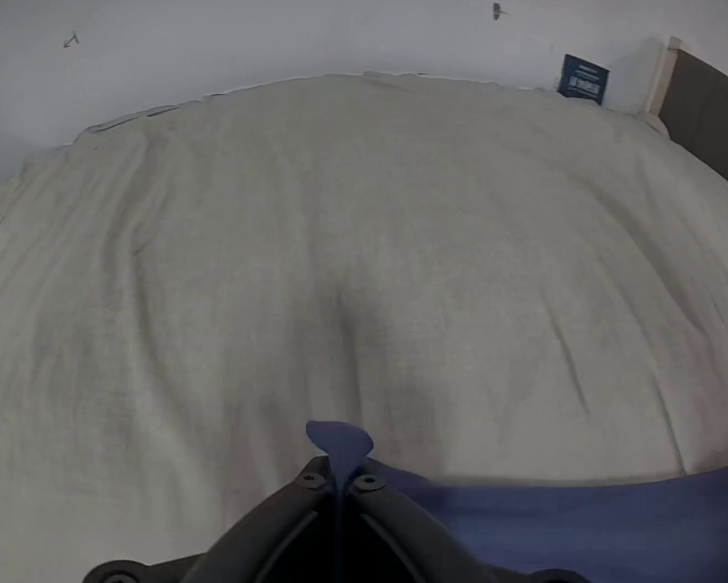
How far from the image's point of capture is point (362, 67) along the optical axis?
0.597 m

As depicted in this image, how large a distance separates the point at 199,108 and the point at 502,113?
478 millimetres

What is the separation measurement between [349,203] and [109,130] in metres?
0.599

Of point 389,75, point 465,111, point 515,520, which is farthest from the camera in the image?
point 389,75

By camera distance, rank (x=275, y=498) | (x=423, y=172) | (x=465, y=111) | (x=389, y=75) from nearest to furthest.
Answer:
(x=275, y=498)
(x=423, y=172)
(x=465, y=111)
(x=389, y=75)

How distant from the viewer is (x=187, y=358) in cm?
13.3

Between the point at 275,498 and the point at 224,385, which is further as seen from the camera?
the point at 224,385

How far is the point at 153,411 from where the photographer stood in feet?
0.378

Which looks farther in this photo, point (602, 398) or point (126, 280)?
point (126, 280)

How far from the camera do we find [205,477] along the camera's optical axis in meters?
0.100

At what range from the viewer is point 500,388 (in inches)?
5.13

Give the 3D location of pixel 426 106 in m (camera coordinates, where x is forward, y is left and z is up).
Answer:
(0.379, -0.087, 0.253)

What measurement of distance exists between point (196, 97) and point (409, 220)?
0.673 meters

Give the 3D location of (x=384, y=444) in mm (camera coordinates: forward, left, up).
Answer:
(114, -9, -60)

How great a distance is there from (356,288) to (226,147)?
0.239 metres

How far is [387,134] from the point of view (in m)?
0.300

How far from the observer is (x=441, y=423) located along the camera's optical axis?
4.73 inches

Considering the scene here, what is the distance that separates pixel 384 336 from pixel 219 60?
73.2 cm

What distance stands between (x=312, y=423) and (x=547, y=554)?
11.8 centimetres

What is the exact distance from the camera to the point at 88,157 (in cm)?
35.3

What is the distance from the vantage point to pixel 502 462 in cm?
10.9

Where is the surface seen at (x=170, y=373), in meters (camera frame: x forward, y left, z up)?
(0.127, 0.092, -0.038)

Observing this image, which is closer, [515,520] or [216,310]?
[515,520]
